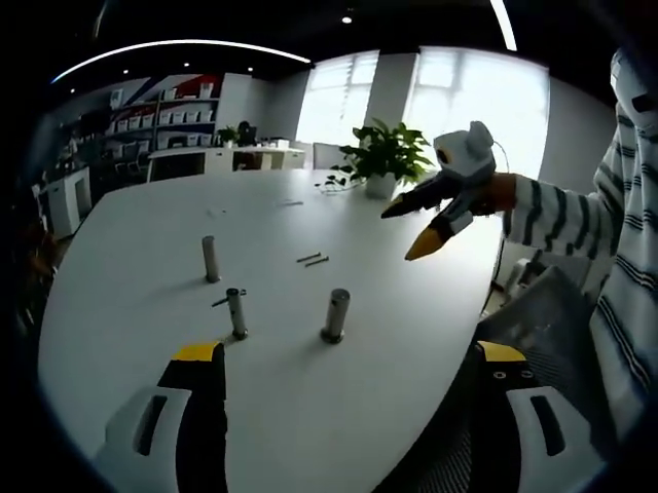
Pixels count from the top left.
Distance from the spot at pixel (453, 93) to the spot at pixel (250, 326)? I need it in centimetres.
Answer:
291.0 centimetres.
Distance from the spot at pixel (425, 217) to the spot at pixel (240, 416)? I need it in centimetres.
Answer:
85.5 centimetres.
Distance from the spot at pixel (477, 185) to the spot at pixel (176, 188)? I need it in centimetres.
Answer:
90.8 centimetres.
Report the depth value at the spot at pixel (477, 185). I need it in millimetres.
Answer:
236 millimetres.
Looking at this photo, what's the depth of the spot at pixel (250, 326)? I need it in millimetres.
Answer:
226 millimetres.
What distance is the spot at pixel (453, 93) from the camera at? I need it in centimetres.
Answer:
184.1 centimetres.
